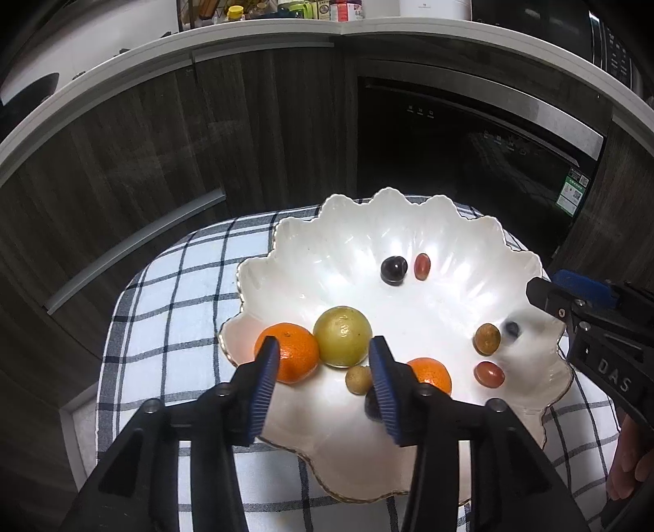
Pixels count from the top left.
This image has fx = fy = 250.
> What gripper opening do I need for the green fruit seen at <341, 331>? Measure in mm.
The green fruit seen at <341, 331>: about 42 mm.
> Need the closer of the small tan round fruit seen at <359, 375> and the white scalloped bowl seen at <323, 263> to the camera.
The small tan round fruit.
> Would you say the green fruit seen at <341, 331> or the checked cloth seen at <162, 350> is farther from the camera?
The checked cloth lies farther out.
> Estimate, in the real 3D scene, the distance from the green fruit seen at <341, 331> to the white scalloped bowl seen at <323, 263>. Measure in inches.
That's roughly 3.7 in.
